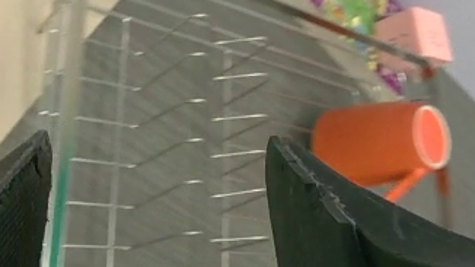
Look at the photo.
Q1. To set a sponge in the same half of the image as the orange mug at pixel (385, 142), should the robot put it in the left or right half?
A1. right

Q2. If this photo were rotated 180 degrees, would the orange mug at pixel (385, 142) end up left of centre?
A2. yes

